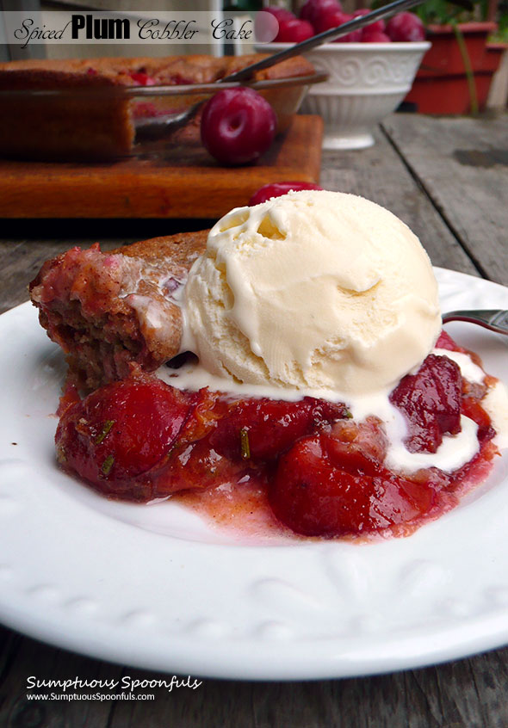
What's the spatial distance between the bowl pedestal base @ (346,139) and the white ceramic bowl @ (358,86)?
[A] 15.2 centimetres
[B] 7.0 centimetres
[B] 7.0 centimetres
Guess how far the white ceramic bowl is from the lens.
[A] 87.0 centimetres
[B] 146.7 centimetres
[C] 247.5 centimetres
[A] 87.0 centimetres
